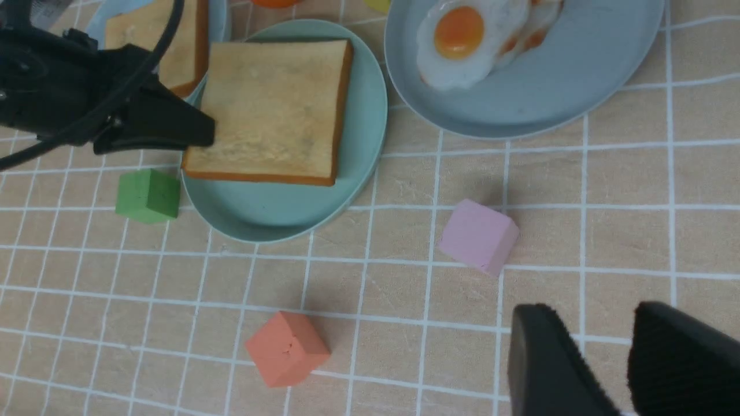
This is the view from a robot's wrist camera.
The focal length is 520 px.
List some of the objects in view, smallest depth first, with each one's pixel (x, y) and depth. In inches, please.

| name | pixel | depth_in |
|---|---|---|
| pink block | [479, 237] | 12.3 |
| orange object | [287, 348] | 13.5 |
| gray plate | [594, 47] | 13.7 |
| fried egg | [523, 45] | 14.2 |
| fried egg | [459, 43] | 14.4 |
| light green plate | [245, 211] | 16.7 |
| green block | [147, 196] | 16.8 |

